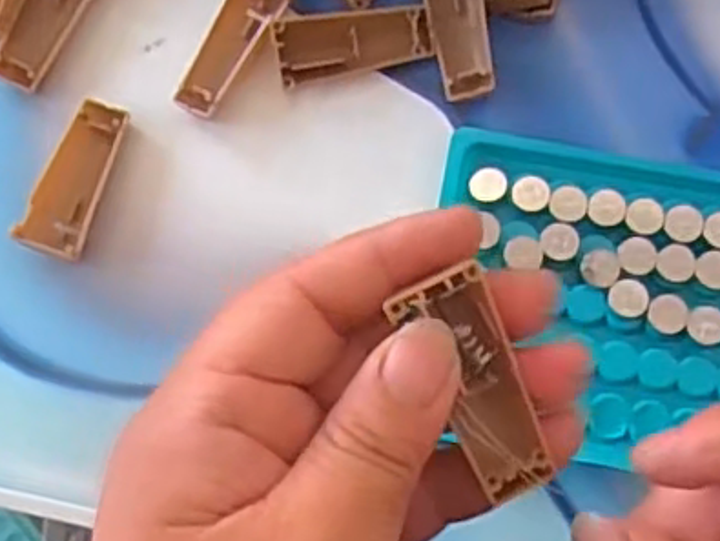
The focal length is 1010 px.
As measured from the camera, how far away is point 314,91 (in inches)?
12.76

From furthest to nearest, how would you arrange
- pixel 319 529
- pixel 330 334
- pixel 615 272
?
pixel 615 272, pixel 330 334, pixel 319 529

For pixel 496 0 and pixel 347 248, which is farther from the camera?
pixel 496 0

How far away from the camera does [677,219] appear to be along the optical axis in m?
0.296

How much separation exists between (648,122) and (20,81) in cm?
19.7

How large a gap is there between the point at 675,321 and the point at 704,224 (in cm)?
3.1

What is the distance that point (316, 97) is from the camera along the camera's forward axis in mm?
324

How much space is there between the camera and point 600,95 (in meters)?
0.318

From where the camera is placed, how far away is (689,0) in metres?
0.324

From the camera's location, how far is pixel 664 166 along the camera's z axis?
12.24 inches

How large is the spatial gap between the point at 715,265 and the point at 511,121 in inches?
3.00

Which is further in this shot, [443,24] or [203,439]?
[443,24]

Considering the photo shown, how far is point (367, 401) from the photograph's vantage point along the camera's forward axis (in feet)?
0.650

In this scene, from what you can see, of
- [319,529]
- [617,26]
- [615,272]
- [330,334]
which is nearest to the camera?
[319,529]

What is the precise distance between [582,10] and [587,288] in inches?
3.69

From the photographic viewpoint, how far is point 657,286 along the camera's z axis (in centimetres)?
29.2

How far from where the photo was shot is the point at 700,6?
12.73 inches

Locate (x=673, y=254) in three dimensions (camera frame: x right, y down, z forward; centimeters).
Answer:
(9.2, -0.5, 29.3)

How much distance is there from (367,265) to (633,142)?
0.458ft

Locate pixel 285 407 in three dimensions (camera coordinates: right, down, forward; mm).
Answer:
(-15, 27, 201)

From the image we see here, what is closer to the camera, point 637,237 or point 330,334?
point 330,334

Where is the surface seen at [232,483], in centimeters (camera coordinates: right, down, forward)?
(-2.3, 3.9, 18.8)

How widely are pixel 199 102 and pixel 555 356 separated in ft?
0.514
